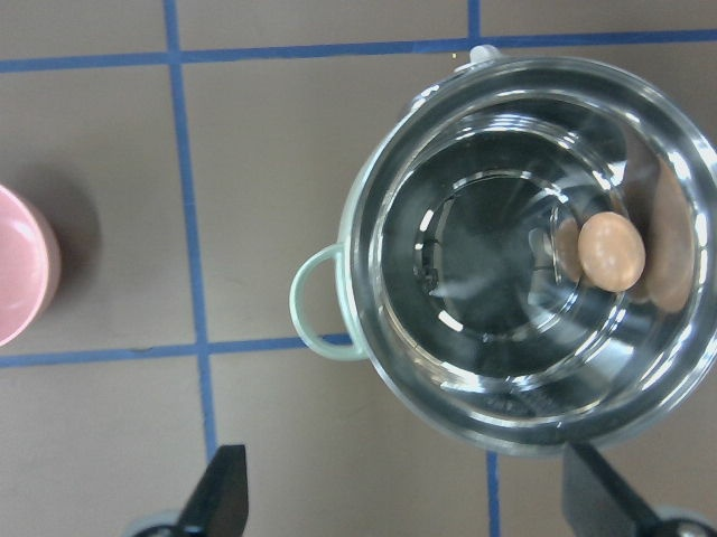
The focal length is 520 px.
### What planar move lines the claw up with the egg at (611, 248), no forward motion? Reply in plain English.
Getting the TCP in line with the egg at (611, 248) takes 16.5 centimeters right and 5.0 centimeters up.

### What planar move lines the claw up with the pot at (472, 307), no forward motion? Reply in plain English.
Getting the TCP in line with the pot at (472, 307) takes 7.5 centimeters right and 0.2 centimeters up.

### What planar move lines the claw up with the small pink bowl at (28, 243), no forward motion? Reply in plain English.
Getting the TCP in line with the small pink bowl at (28, 243) takes 27.8 centimeters left and 5.2 centimeters up.

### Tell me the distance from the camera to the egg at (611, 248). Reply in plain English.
From where the picture was taken, the egg at (611, 248) is about 36.9 centimeters away.

